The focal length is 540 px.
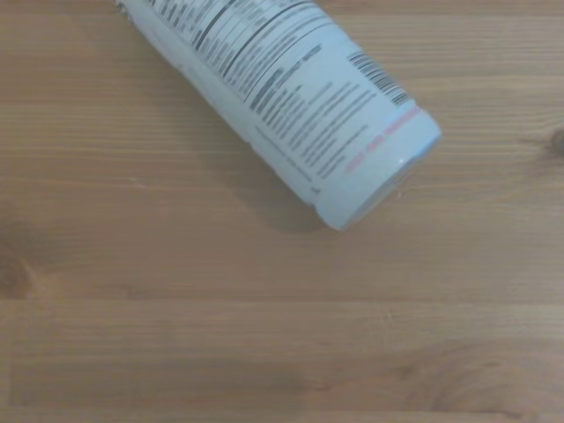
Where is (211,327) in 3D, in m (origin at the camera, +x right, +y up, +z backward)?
(-0.033, -0.054, -0.258)

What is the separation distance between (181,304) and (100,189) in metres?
0.070

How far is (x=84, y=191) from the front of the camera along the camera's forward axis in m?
0.269

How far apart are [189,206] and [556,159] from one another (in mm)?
180

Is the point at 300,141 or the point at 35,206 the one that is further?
the point at 35,206

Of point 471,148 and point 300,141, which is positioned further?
point 471,148

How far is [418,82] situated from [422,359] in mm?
135

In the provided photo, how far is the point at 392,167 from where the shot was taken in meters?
0.220

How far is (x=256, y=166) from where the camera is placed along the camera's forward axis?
270 millimetres

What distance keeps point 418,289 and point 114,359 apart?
0.148 metres

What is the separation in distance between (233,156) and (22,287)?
12.0 cm

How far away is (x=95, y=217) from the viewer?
10.53 inches

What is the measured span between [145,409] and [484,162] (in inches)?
7.85

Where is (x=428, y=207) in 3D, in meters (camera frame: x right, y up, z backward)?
(0.072, 0.003, -0.264)

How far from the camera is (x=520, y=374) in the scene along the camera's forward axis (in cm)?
25.3

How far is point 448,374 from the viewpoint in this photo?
0.830 feet

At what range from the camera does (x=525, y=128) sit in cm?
26.7

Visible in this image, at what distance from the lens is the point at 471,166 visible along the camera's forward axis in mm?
266

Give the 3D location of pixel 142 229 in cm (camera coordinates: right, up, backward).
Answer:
(-6.8, -0.7, -26.6)

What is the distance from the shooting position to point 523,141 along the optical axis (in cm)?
26.7
